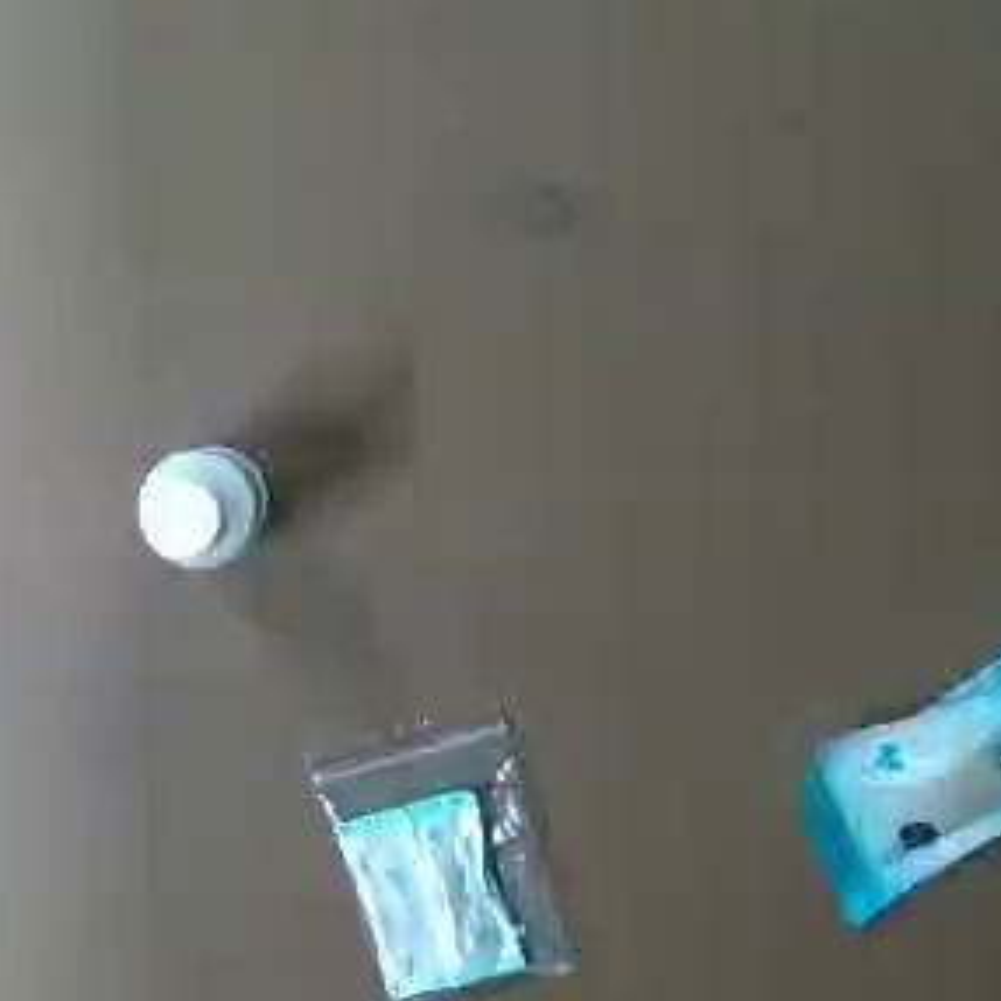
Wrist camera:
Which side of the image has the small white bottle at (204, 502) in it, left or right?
Left.
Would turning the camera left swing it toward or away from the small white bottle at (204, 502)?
Toward.
